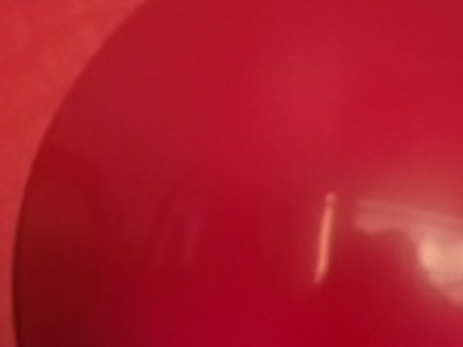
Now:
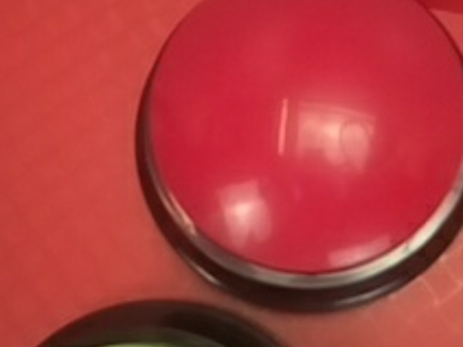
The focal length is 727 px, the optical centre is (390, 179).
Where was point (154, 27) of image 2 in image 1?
[87, 40]
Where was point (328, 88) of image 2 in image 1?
[433, 199]
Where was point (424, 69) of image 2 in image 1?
out of view
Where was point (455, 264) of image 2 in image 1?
out of view
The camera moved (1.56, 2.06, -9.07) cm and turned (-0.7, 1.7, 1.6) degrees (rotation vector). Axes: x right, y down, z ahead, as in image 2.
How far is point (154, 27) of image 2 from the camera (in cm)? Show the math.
Match in image 1: (87, 40)
Lens distortion: too large to triangulate
Depth by eye ≈ 19.3 cm
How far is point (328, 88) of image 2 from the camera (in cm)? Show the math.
Match in image 1: (433, 199)
Lens distortion: small
Corrected for the turn = (433, 199) rotated by (0.7, -1.7, -1.6) degrees = (412, 189)
Shift in y = 189 - 88 = 101 px
Pixels from centre = 189 - 179 = 10 px
Depth = (focal length × move down - pixels from centre × move ahead) / shift = (727 × 2.06 - 10 × (-9.07)) / 101 = (1497.62 - (-90.7)) / 101 = 1588.32 / 101 = 15.7 cm
